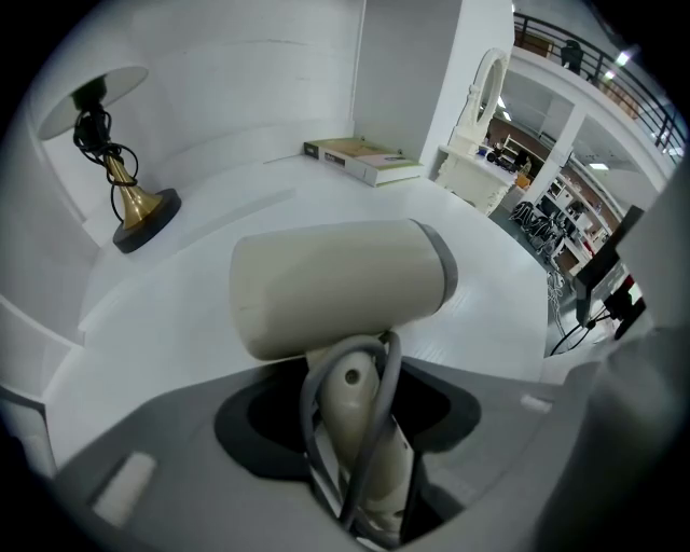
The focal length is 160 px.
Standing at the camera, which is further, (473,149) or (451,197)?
(473,149)

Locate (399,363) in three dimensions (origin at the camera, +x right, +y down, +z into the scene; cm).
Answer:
(2.6, 4.1, 7.2)

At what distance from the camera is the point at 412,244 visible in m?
0.074

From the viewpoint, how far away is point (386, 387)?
0.065 meters

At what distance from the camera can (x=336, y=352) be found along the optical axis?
69mm

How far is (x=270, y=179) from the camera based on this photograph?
236mm

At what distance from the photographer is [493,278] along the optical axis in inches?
6.56

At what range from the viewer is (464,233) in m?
0.212

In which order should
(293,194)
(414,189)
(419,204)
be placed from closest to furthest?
(293,194), (419,204), (414,189)

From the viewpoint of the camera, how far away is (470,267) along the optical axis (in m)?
0.172

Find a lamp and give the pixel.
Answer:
(113, 162)

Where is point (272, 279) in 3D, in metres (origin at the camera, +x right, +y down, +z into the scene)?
(-0.029, 0.000, 0.060)

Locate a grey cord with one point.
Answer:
(380, 424)

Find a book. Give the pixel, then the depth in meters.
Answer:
[361, 160], 0.256 meters

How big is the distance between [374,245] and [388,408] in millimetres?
76

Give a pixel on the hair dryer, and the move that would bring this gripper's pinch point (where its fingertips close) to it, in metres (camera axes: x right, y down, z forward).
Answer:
[333,283], offset (-0.013, -0.052, -0.046)

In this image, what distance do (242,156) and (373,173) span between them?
0.275m

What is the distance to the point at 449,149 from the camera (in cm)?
65.9

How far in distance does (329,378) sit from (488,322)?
0.548ft

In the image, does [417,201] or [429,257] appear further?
[417,201]

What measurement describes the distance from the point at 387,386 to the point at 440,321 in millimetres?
92
